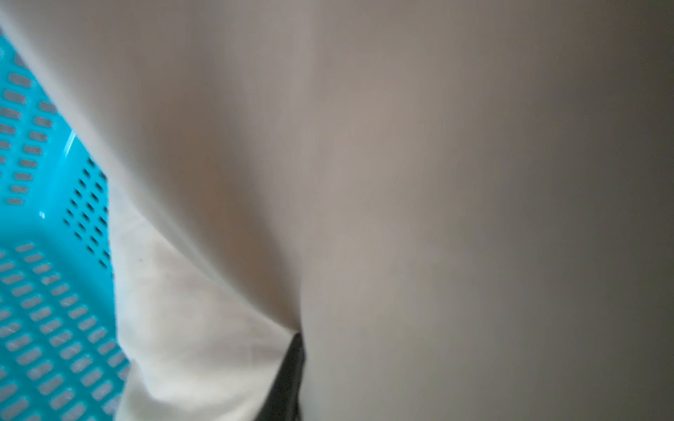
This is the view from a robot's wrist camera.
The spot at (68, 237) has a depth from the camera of 7.6 inches.
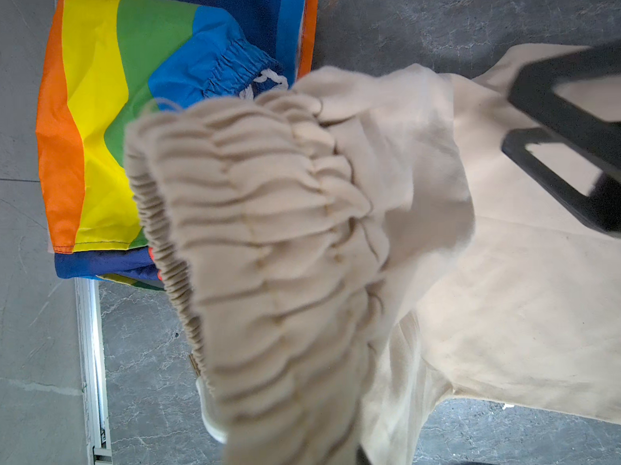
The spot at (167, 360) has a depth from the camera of 13.2 inches.
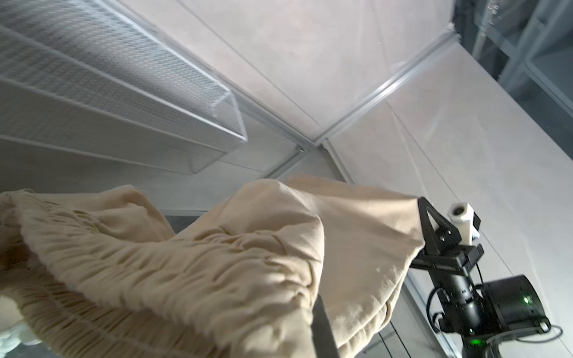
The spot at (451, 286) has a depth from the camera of 15.3 inches.
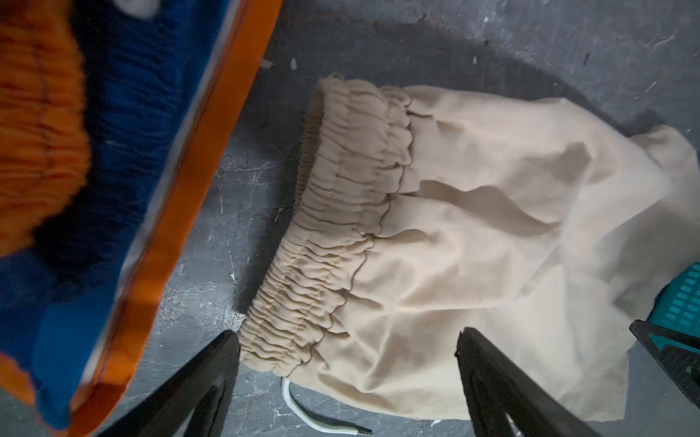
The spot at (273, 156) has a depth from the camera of 5.4 inches.
